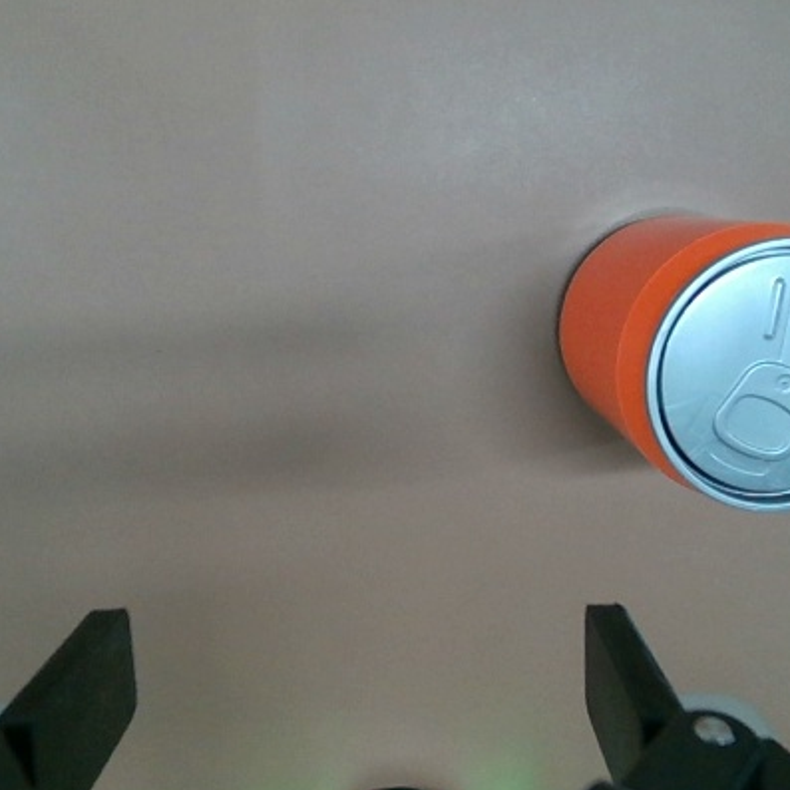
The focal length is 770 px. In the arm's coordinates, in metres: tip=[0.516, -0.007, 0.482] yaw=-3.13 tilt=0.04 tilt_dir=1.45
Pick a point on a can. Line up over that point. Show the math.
Can: at (749, 349)
Where the gripper would land: (395, 316)
Error right in the picture ≈ 0.209 m
Error up in the picture ≈ 0.006 m, after correcting for the viewing angle (in raw pixels, the point is below the landing spot)
Picture right, in the arm's axes = (cos(yaw), sin(yaw)) = (cos(-3.13), sin(-3.13)) = (-1.000, -0.012)
Picture up, in the arm's axes = (-sin(yaw), cos(yaw)) = (0.012, -1.000)
Move = error right * picture right + error up * picture up = 0.209 * (-1.000, -0.012) + 0.006 * (0.012, -1.000) = (-0.209, -0.009) m
Goal = tip + move = (0.516, -0.007) + (-0.209, -0.009) = (0.307, -0.016) m
Distance to move = sqrt((-0.209)^2 + (-0.009)^2) = 0.209 m
Already lined up (within 0.02 m)? 0.209 >= 0.02, so no
